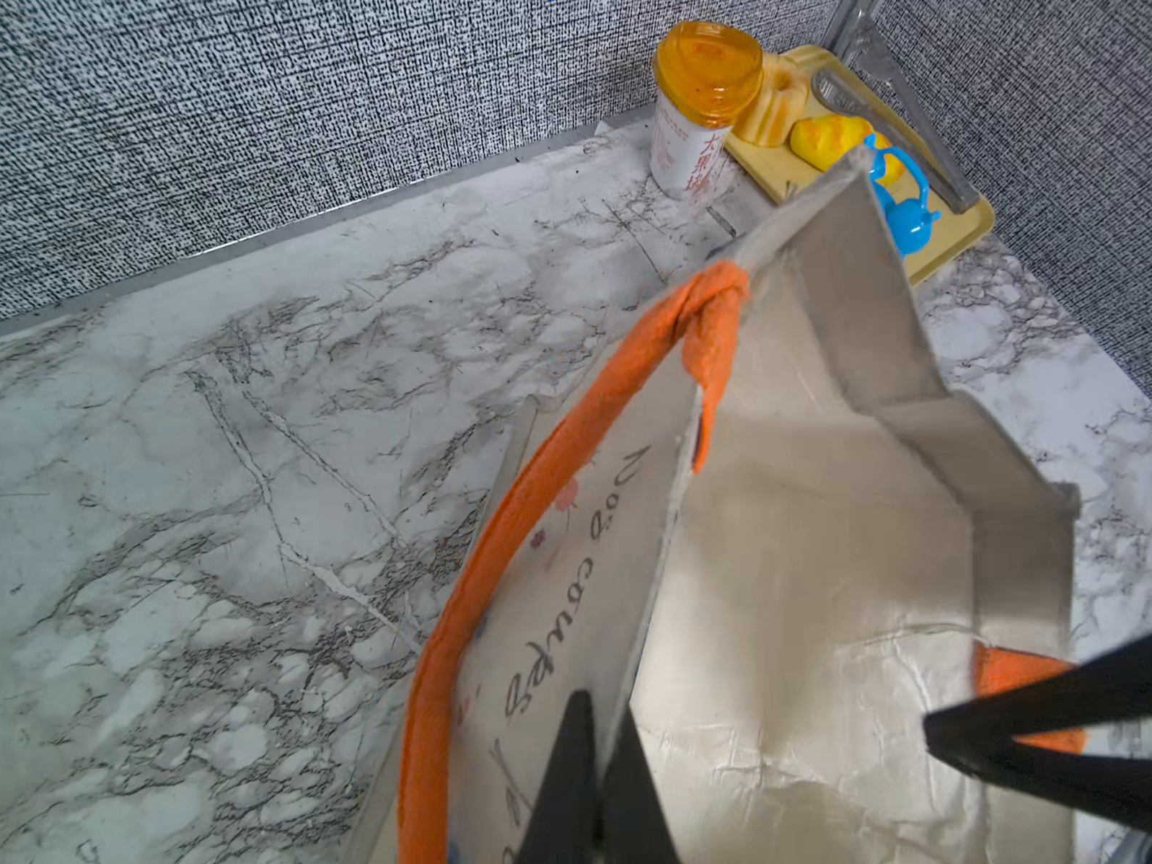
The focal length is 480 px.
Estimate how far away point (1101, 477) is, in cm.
44.4
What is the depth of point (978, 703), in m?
0.125
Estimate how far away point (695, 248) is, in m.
0.463
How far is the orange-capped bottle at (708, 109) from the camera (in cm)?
41.2
